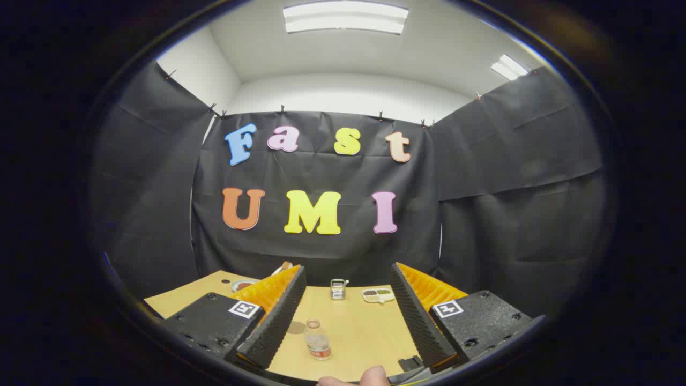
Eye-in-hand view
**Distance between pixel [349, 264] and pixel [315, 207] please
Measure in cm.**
45 centimeters.

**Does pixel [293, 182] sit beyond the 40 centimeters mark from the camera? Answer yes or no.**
Yes.

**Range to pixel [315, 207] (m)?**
1.07 meters.

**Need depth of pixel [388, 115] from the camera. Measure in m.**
1.34 meters.

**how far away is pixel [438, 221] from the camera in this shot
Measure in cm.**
110 centimeters.

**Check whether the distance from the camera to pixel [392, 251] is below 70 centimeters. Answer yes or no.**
No.

